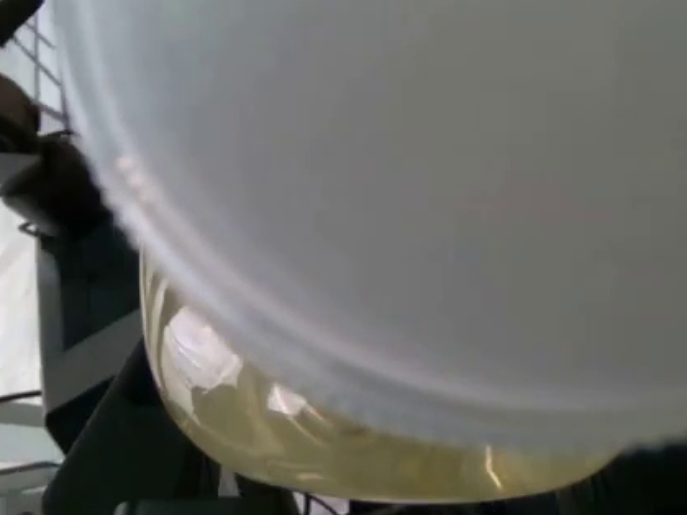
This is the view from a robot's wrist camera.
Input: Compute the depth of the surface at (x=86, y=399) in camera coordinates. Answer in a sentence.
Output: The distance between the lens and the surface at (x=86, y=399) is 43.5cm.
Input: Find the depth of the surface at (x=125, y=310). Answer in a sentence.
Output: The distance from the camera to the surface at (x=125, y=310) comes out to 45.1cm.
Input: What's the camera's distance to the surface at (x=40, y=151)? Answer in a sentence.
Output: The surface at (x=40, y=151) appears at a camera distance of 45.4cm.
Input: What is the distance between the camera and the surface at (x=41, y=222)? Answer in a sentence.
Output: The estimated depth of the surface at (x=41, y=222) from the camera is 48.4cm.
Input: Could you tell me how far apart the surface at (x=12, y=123) and the surface at (x=86, y=319) really are? Answer in a sentence.
Output: The surface at (x=86, y=319) lies at a distance from the surface at (x=12, y=123) of about 17.6cm.
Input: Along the viewing direction, how far away is the surface at (x=86, y=319)? Answer in a sentence.
Output: Along the camera's viewing axis, the surface at (x=86, y=319) is 46.7cm out.
Input: How far does the camera sit from the surface at (x=63, y=320)? Answer in a sentence.
Output: From the viewpoint of this photo, the surface at (x=63, y=320) is 47.7cm away.
